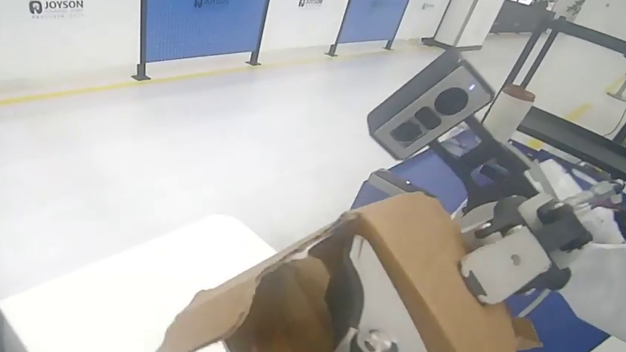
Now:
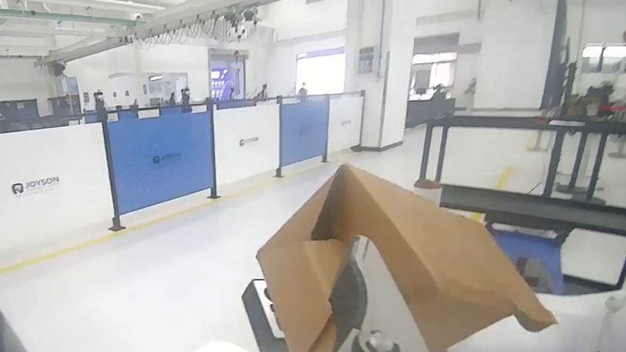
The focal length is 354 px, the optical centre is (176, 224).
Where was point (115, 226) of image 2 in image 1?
[139, 75]
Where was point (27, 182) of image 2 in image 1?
[47, 1]
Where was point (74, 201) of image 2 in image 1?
[98, 37]
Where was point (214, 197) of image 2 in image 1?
[253, 63]
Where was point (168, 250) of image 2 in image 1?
[191, 113]
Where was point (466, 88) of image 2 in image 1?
[570, 4]
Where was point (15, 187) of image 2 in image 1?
[33, 4]
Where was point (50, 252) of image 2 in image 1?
[66, 91]
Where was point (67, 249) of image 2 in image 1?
[84, 91]
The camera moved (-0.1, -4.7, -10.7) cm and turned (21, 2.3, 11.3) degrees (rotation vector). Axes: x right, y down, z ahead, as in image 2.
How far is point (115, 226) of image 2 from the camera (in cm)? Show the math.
Match in image 1: (139, 75)
Lens distortion: small
Corrected for the turn = (139, 75) rotated by (-21, -2.3, -11.3) degrees = (114, 222)
Disparity in y = 222 - 226 = -4 px, too small to triangulate
Depth: about 364.6 cm
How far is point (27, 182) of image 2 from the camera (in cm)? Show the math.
Match in image 1: (47, 1)
Lens distortion: small
Corrected for the turn = (47, 1) rotated by (-21, -2.3, -11.3) degrees = (24, 177)
Disparity in y = 177 - 182 = -5 px, too small to triangulate
Depth: about 304.6 cm
